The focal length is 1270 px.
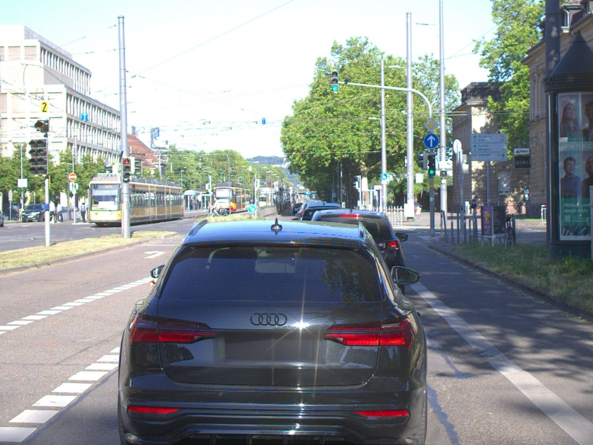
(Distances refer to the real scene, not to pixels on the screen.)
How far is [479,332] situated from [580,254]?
46.7 ft

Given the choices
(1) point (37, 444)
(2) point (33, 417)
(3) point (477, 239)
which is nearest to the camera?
(1) point (37, 444)

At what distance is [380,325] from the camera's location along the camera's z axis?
271 inches

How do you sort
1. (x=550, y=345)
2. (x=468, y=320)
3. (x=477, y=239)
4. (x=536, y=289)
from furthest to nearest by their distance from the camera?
(x=477, y=239) > (x=536, y=289) > (x=468, y=320) > (x=550, y=345)

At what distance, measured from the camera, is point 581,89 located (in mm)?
29201

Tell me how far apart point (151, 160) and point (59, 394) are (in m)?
40.0

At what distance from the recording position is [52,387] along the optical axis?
10.7 meters

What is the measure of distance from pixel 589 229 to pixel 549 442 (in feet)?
70.8

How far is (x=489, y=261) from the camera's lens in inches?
1179

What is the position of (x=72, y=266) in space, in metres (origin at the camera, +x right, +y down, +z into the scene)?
(-5.16, 1.00, 29.28)

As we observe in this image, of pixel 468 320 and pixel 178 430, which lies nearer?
pixel 178 430

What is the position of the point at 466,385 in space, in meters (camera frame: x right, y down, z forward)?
(1.47, 1.40, 10.98)

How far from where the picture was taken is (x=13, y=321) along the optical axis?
16355 mm

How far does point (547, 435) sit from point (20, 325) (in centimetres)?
882

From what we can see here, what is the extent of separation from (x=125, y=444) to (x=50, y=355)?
5314mm

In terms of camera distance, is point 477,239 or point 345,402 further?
point 477,239

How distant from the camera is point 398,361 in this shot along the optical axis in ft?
22.7

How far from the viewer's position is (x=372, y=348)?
690 centimetres

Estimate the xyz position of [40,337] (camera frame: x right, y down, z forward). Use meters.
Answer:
(-2.92, 1.31, 14.55)

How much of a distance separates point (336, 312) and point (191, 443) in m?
1.05

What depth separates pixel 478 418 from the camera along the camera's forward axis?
949 centimetres

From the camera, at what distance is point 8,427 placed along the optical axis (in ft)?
28.9
